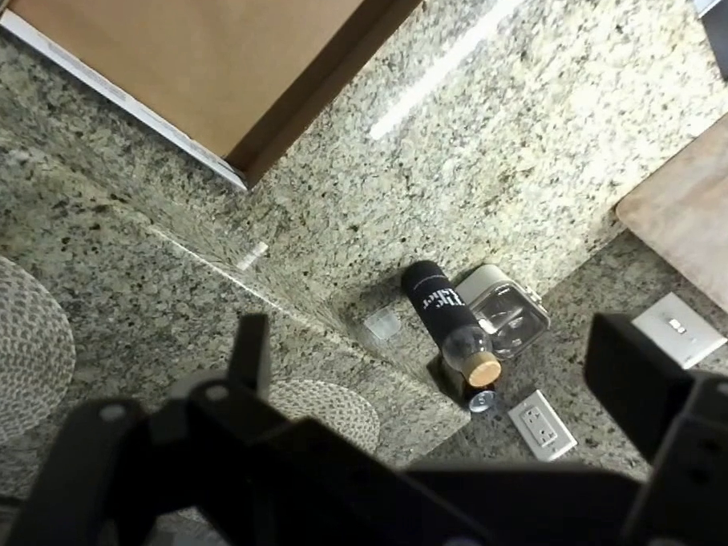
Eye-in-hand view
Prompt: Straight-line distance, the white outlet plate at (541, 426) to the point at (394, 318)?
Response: around 12.2 in

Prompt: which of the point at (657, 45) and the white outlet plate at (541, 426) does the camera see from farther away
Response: the white outlet plate at (541, 426)

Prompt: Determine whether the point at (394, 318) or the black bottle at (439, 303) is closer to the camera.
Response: the black bottle at (439, 303)

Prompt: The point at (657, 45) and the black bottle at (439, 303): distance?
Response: around 18.8 in

